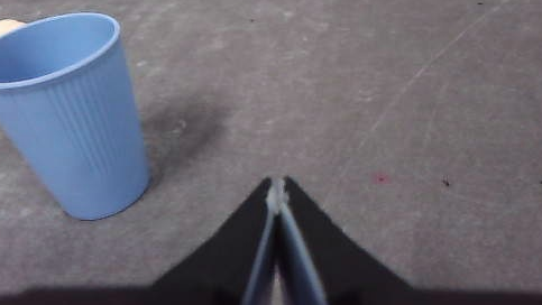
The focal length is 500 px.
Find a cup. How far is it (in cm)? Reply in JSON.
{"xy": [62, 111], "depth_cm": 26.0}
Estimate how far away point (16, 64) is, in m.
0.30
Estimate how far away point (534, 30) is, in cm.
41.8
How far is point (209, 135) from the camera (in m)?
0.36
